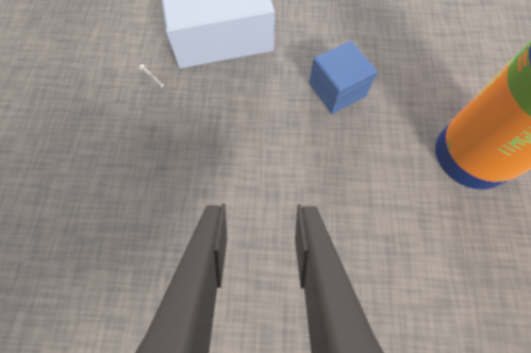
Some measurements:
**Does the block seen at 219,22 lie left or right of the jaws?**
left

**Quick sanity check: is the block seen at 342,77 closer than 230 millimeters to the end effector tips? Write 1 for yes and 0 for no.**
1

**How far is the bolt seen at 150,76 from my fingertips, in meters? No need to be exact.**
0.16 meters

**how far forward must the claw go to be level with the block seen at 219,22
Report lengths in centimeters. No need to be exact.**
13 centimeters

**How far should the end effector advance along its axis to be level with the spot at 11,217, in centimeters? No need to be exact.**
6 centimeters

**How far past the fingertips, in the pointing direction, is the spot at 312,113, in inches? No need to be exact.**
5 inches

